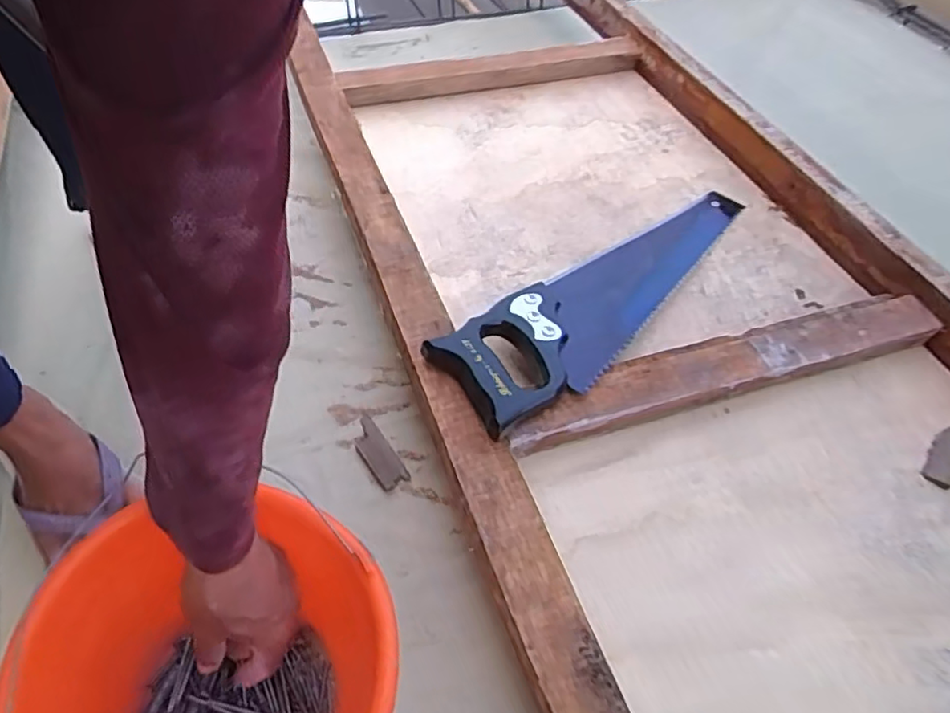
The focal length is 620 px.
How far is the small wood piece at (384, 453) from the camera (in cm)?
66.2
